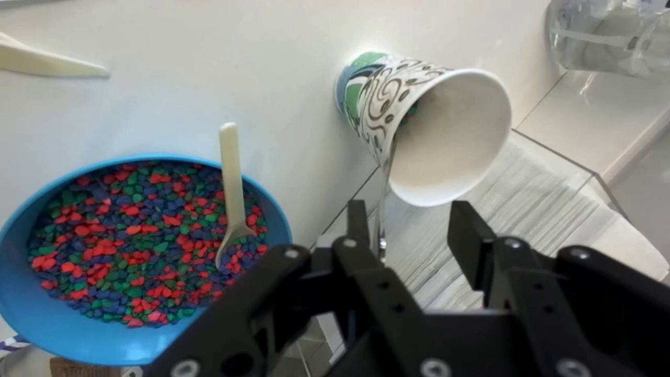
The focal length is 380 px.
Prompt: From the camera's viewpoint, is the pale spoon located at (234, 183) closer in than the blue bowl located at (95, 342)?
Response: yes

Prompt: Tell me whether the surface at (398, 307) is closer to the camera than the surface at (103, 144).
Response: yes

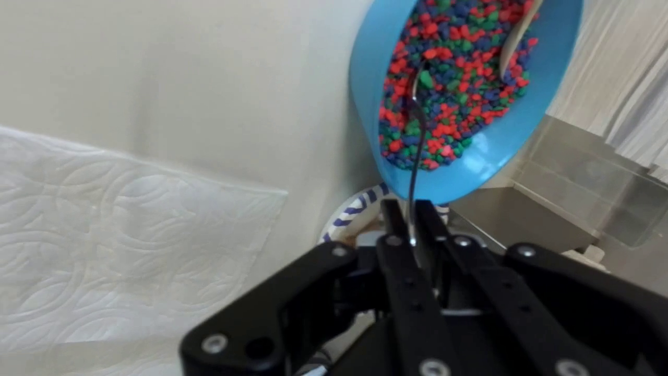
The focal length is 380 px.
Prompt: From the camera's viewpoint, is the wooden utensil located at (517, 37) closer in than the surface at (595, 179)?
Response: yes

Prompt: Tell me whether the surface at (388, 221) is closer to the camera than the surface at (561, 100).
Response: yes

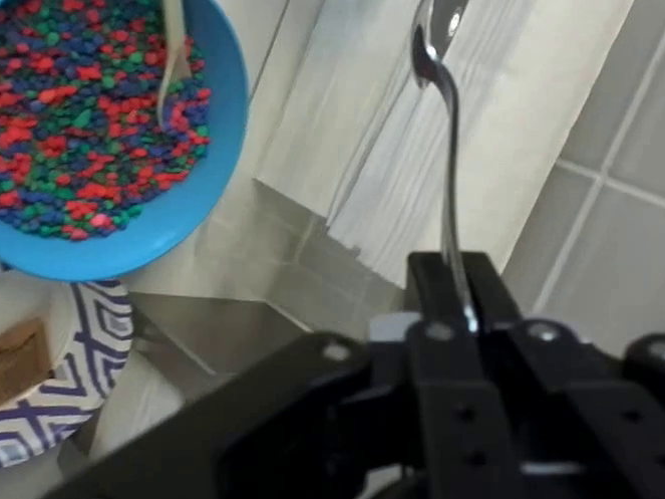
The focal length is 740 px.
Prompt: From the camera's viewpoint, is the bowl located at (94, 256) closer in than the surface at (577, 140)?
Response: yes

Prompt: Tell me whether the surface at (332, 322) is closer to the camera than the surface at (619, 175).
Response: no

